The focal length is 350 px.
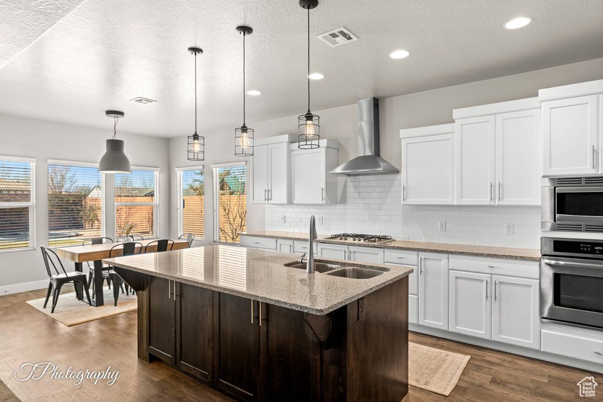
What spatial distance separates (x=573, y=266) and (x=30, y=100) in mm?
6419

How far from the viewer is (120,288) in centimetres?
588

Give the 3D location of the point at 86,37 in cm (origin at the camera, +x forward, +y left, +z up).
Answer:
(287, 175, 132)

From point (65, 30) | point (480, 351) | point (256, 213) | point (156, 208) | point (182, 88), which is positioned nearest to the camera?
point (65, 30)

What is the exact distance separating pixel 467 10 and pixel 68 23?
9.57ft

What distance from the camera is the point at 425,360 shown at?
3.24 metres

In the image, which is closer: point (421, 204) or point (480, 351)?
point (480, 351)

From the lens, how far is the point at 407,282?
275 centimetres

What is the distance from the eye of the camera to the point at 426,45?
308 cm

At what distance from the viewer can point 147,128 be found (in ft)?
21.8

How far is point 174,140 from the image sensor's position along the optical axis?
7633 millimetres

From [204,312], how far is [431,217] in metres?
2.95

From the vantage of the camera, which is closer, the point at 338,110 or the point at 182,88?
the point at 182,88

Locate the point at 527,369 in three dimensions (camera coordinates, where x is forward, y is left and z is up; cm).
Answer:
(305, -195, -146)

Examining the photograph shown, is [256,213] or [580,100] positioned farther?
[256,213]

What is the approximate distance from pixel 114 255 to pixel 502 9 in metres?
5.10

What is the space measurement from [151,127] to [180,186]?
1486 mm

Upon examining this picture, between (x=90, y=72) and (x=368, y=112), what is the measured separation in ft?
10.6

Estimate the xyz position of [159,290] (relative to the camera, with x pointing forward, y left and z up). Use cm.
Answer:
(305, 122, -77)

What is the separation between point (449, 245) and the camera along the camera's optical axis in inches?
158

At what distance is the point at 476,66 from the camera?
3.55 metres

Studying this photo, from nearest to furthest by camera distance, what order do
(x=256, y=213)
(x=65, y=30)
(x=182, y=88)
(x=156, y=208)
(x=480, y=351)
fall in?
1. (x=65, y=30)
2. (x=480, y=351)
3. (x=182, y=88)
4. (x=256, y=213)
5. (x=156, y=208)

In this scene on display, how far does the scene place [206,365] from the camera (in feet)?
8.67
